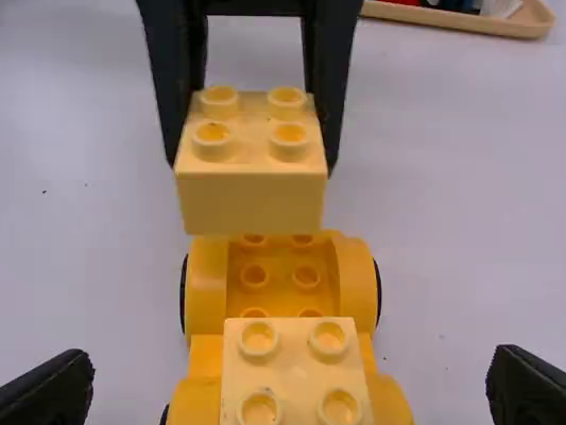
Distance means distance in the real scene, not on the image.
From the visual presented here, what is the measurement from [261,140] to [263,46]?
0.237 m

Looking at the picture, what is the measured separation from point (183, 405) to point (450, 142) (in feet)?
0.657

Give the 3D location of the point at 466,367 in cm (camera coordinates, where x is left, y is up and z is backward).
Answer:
(-6.1, -5.2, -13.6)

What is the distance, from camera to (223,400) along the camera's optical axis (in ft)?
0.281

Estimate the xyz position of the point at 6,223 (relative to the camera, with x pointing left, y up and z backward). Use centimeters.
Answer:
(11.1, -0.5, -16.9)

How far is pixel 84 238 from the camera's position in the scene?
166 mm

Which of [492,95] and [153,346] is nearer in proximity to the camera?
[153,346]

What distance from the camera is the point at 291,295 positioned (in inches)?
4.99

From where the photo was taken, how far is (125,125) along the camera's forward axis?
223mm

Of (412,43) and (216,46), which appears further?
(412,43)

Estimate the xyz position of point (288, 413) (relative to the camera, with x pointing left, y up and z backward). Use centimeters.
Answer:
(-0.1, -4.1, -8.4)

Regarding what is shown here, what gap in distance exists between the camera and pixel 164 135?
0.102 meters

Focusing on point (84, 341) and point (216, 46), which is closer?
point (84, 341)

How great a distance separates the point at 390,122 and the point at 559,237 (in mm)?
107

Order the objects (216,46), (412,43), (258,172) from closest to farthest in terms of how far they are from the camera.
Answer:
(258,172), (216,46), (412,43)

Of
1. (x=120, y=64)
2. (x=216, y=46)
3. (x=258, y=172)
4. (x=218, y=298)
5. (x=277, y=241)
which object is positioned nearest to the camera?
(x=258, y=172)

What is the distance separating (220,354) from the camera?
112mm

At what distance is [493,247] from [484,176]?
5.1 centimetres

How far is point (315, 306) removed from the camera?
0.124m

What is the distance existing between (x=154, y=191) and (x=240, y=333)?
11.1cm

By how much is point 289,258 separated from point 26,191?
0.414 ft

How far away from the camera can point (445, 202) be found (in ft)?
0.644

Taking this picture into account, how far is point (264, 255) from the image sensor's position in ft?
0.446
